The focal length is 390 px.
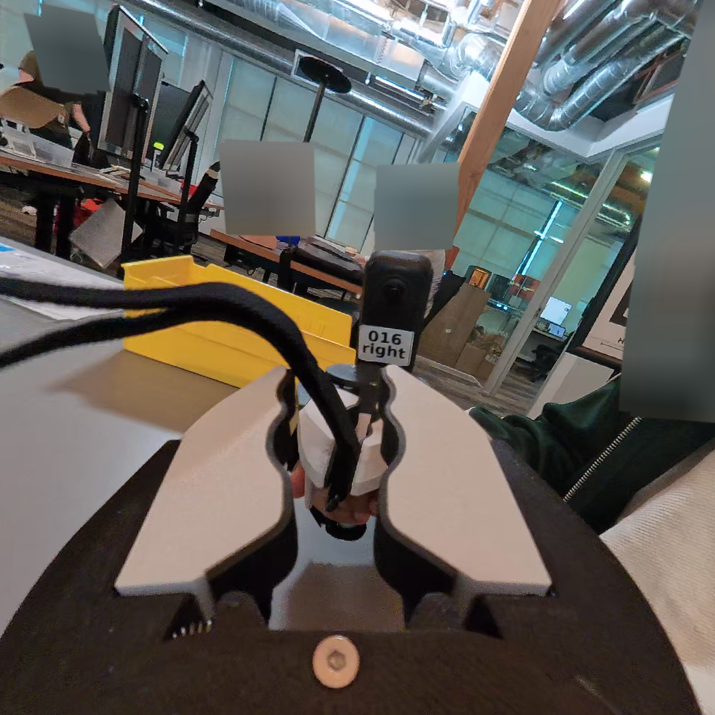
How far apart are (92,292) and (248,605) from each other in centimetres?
8.6

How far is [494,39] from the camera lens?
11.829 feet

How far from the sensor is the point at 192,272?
630mm

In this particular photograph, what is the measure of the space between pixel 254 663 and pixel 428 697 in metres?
0.022

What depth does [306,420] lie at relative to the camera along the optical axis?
0.189 m

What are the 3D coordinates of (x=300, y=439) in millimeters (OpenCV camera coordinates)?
(-28, 40, 180)

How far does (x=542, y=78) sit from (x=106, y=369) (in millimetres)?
4342

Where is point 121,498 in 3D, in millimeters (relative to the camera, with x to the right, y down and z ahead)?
(-47, 29, 73)

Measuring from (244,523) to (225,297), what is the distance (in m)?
0.060

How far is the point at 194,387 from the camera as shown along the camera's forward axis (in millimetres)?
446

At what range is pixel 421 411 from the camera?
10.2 centimetres

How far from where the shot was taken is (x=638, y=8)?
2.223 meters

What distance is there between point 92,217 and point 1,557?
3411mm

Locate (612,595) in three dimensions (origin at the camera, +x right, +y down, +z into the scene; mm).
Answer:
(40, 38, 59)

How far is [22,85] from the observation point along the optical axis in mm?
1978

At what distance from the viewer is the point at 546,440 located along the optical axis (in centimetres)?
39.5

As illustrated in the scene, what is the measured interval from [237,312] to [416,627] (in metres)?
0.085

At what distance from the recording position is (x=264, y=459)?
0.084 m
